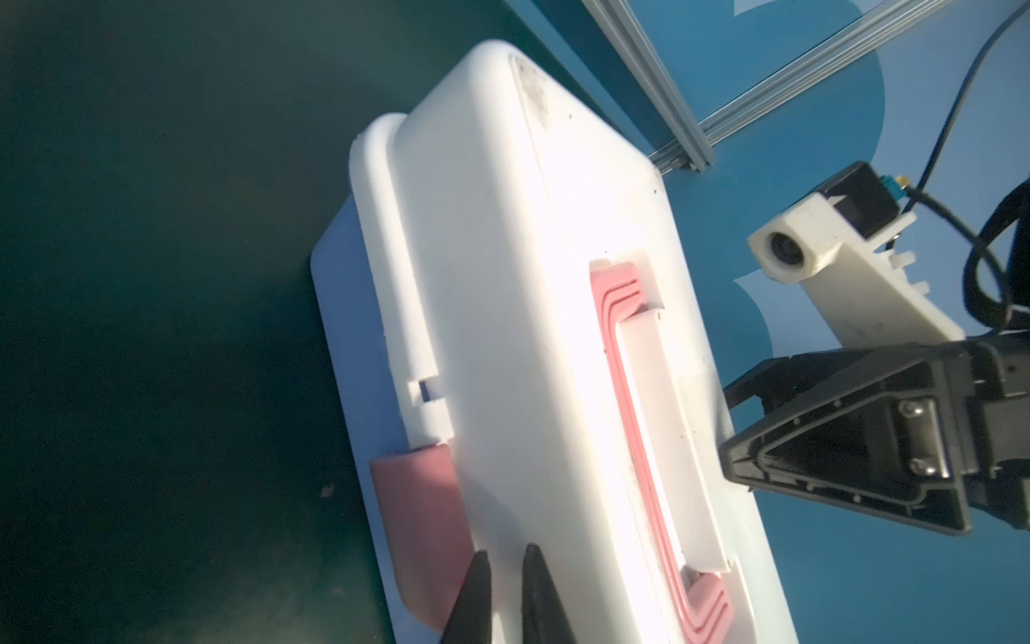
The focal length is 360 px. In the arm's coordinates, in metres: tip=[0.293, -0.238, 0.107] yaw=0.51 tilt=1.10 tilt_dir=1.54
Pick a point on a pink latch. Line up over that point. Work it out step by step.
Pink latch: pixel (423, 524)
Where the gripper would land: (500, 551)
Error right in the picture ≈ -0.012 m
Error up in the picture ≈ 0.005 m
Picture right, in the arm's axes = (cos(yaw), sin(yaw)) = (cos(0.51), sin(0.51)) = (0.873, 0.488)
Picture up, in the arm's axes = (-sin(yaw), cos(yaw)) = (-0.488, 0.873)
Move = error right × picture right + error up × picture up = -0.012 × (0.873, 0.488) + 0.005 × (-0.488, 0.873) = (-0.013, -0.001) m
New position = tip + move = (0.293, -0.238) + (-0.013, -0.001) = (0.280, -0.239) m
Distance to move = √((-0.013)² + (-0.001)²) = 0.013 m
Lined up before the move (within 0.02 m)? 0.013 < 0.02, so yes
